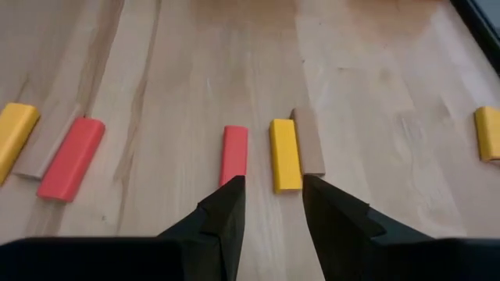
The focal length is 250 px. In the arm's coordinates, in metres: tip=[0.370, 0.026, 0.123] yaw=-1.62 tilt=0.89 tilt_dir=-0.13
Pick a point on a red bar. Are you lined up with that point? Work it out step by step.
Red bar: at (65, 174)
Where the gripper would land if lowered straight down: (248, 237)
Offset right in the picture: about -0.156 m
Offset up in the picture: about 0.042 m
Picture right, in the arm's axes = (cos(yaw), sin(yaw)) = (cos(-1.62), sin(-1.62)) = (-0.049, -0.999)
Picture up, in the arm's axes = (-sin(yaw), cos(yaw)) = (0.999, -0.049)
Move = offset right * picture right + offset up * picture up = -0.156 * (-0.049, -0.999) + 0.042 * (0.999, -0.049) = (0.050, 0.154) m
Goal = tip + move = (0.370, 0.026) + (0.050, 0.154) = (0.420, 0.180) m
Length of the move = sqrt(0.050^2 + 0.154^2) = 0.162 m
Lined up (within 0.02 m)? 0.162 >= 0.02, so no
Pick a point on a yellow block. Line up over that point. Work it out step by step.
Yellow block: at (287, 179)
Where the gripper would land if lowered straight down: (248, 237)
Offset right in the picture: about 0.034 m
Offset up in the picture: about 0.049 m
Picture right, in the arm's axes = (cos(yaw), sin(yaw)) = (cos(-1.62), sin(-1.62)) = (-0.049, -0.999)
Picture up, in the arm's axes = (-sin(yaw), cos(yaw)) = (0.999, -0.049)
Move = offset right * picture right + offset up * picture up = 0.034 * (-0.049, -0.999) + 0.049 * (0.999, -0.049) = (0.047, -0.036) m
Goal = tip + move = (0.370, 0.026) + (0.047, -0.036) = (0.417, -0.010) m
Length of the move = sqrt(0.047^2 + (-0.036)^2) = 0.059 m
Lined up before the move (within 0.02 m)? 0.059 >= 0.02, so no
